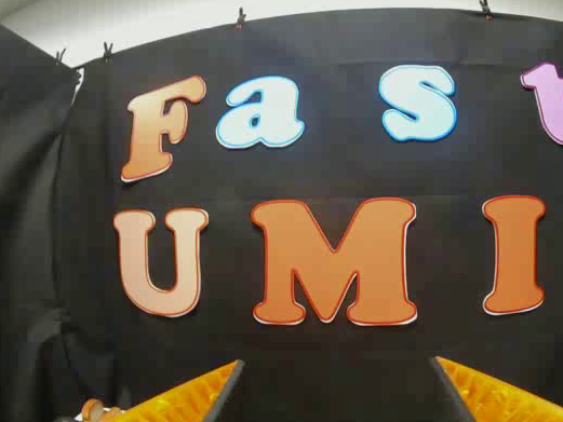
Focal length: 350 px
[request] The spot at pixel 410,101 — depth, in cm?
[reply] 77.7 centimetres from the camera.
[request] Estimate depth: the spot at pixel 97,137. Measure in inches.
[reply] 40.7 inches or so.
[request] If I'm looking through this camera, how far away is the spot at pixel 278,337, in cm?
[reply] That's 75.3 centimetres.
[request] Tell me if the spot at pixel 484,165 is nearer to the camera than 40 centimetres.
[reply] no
